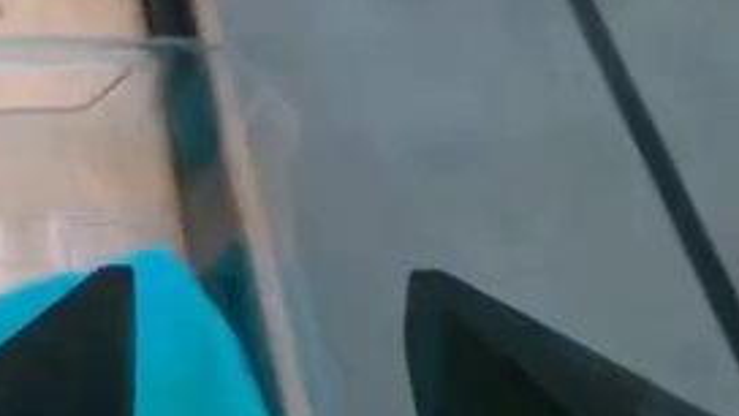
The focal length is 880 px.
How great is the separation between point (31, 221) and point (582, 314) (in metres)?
1.238

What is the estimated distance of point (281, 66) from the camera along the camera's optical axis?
1458mm

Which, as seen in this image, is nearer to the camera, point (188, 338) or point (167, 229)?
point (188, 338)

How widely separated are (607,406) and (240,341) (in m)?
0.255

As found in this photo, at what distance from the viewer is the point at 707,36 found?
6.398 feet

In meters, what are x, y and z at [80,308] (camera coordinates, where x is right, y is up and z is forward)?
(-0.031, -0.011, 0.093)

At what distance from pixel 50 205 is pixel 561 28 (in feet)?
5.113

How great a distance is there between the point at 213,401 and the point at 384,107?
1237 millimetres

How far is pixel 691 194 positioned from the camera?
1.700 m

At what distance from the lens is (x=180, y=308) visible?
31.1 cm

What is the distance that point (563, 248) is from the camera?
1524 mm

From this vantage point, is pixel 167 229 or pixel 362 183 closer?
pixel 167 229

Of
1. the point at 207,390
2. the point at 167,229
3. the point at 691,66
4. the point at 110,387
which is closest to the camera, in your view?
the point at 110,387

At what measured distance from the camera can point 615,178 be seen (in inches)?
65.05

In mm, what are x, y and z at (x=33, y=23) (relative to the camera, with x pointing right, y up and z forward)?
(-149, 82, 373)

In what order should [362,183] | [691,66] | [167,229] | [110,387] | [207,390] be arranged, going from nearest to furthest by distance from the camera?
[110,387], [207,390], [167,229], [362,183], [691,66]

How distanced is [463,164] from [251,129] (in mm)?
1151

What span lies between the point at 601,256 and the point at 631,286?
0.214 ft

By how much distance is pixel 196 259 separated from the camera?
13.90 inches

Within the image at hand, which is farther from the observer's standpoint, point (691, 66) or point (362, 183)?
point (691, 66)

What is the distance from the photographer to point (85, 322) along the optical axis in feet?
0.293

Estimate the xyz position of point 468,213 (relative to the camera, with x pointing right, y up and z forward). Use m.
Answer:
(0.148, -0.008, 1.477)

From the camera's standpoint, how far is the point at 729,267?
1652 millimetres
